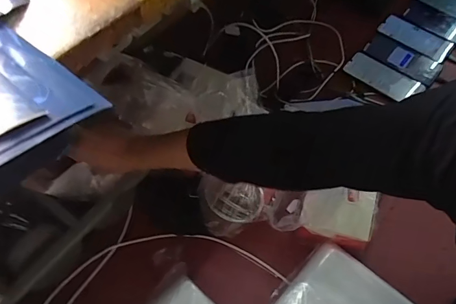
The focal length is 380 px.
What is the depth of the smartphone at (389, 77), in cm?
77.3
